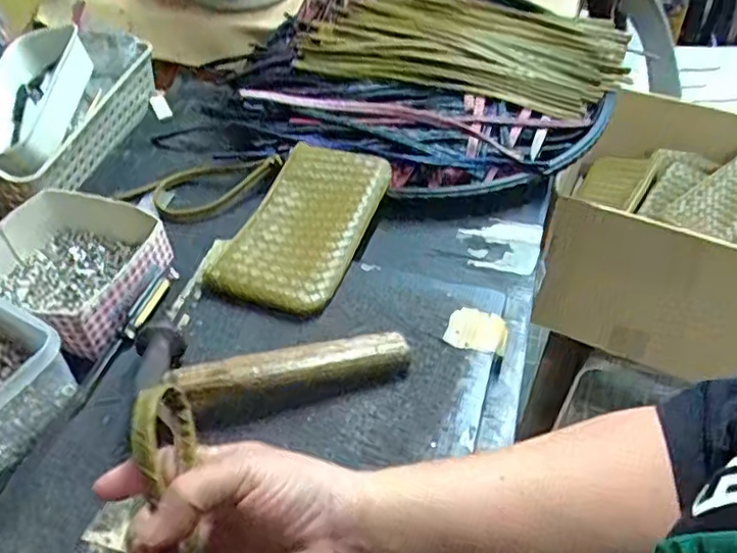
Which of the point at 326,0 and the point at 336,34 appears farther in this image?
the point at 326,0

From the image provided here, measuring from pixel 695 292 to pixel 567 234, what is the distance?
0.179m

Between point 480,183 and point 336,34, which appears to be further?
point 336,34

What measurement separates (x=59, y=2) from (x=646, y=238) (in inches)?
36.78

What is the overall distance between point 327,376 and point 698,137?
0.753 m

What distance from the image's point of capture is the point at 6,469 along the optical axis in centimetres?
47.0

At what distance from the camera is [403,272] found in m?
0.587

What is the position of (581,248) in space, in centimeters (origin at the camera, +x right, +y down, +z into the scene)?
(27.2, -3.6, 83.4)

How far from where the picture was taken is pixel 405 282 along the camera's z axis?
578mm

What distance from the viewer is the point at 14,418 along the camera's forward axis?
50.0 centimetres

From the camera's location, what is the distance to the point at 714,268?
784 millimetres

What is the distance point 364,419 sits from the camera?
0.477m

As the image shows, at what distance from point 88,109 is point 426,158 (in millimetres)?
381

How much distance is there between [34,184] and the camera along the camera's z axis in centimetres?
65.1

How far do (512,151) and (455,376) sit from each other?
278 mm

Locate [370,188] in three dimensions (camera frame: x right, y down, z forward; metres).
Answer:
(0.001, -0.085, 0.627)

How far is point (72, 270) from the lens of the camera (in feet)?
2.006

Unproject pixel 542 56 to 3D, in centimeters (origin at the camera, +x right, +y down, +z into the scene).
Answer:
(20.5, -25.9, 76.9)

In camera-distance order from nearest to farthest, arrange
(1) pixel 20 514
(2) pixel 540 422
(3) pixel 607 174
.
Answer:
(1) pixel 20 514, (3) pixel 607 174, (2) pixel 540 422

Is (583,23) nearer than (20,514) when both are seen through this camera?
No

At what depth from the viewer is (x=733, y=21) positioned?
5.569 feet

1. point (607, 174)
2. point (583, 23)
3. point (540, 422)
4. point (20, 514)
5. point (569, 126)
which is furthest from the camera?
point (540, 422)

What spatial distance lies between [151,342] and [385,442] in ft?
0.639
